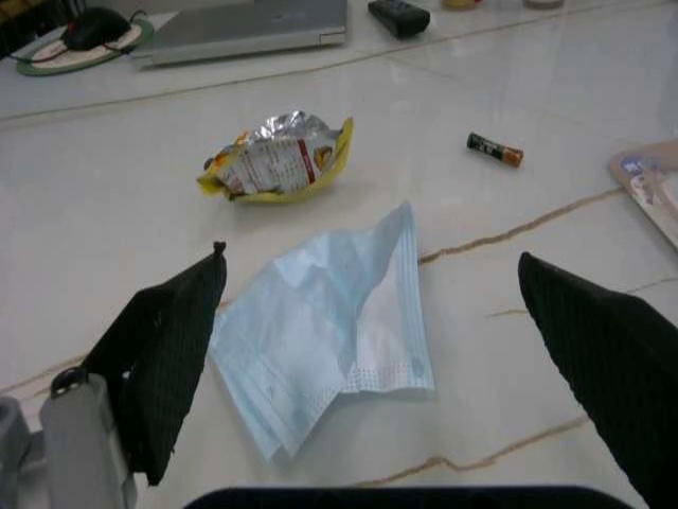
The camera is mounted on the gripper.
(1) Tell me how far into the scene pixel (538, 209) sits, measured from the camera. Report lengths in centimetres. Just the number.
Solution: 24.7
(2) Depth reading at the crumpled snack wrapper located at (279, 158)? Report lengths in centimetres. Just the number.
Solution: 24.5
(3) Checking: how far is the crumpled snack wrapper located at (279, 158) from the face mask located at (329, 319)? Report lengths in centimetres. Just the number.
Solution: 10.2
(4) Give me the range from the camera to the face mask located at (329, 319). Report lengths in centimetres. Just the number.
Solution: 19.2
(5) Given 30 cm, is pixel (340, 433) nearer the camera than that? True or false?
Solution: true
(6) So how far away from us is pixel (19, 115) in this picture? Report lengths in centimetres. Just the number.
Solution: 44.3
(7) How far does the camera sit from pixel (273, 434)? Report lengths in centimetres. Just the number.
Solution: 16.4
